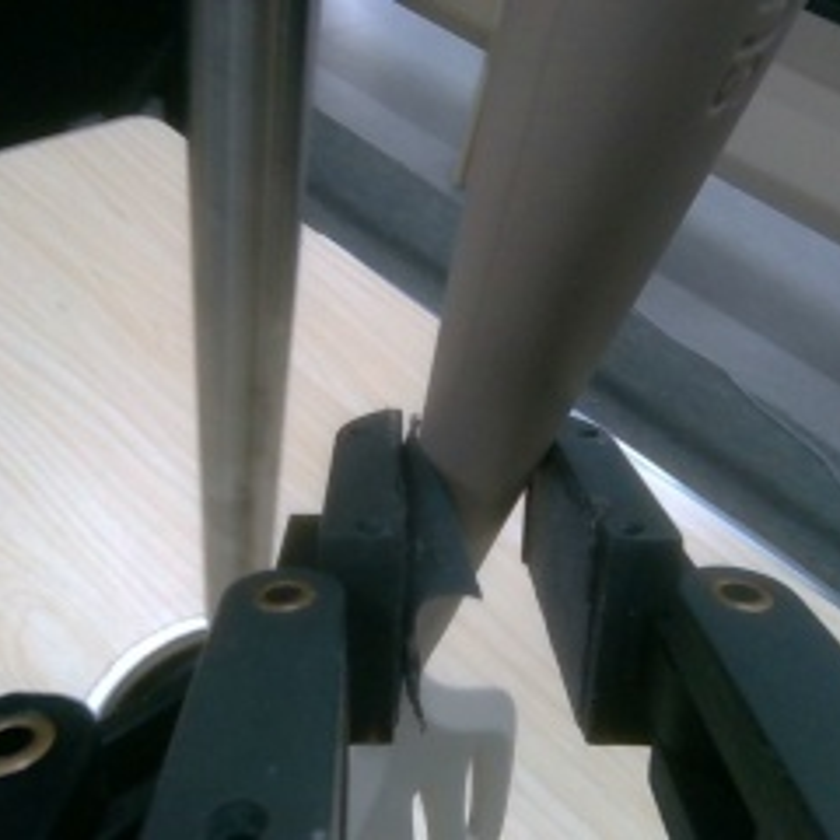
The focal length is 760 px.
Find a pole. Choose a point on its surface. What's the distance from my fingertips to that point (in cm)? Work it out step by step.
Where the fingertips would meet: pixel (454, 463), depth: about 11.2 cm
Pole: pixel (246, 264), depth: about 13.7 cm
Forward = object depth - fingertip depth = 13.7 - 11.2 = 2.5 cm
Right of the fingertips: about -3.5 cm
Down from the fingertips: about -3.4 cm
Total distance = sqrt(forward^2 + right^2 + down^2) = sqrt(2.5^2 + (-3.5)^2 + (-3.4)^2) = 5.5 cm
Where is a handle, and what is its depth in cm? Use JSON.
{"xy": [600, 246], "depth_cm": 6.5}
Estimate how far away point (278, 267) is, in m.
0.141
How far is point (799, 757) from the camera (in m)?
0.052
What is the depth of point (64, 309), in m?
0.507
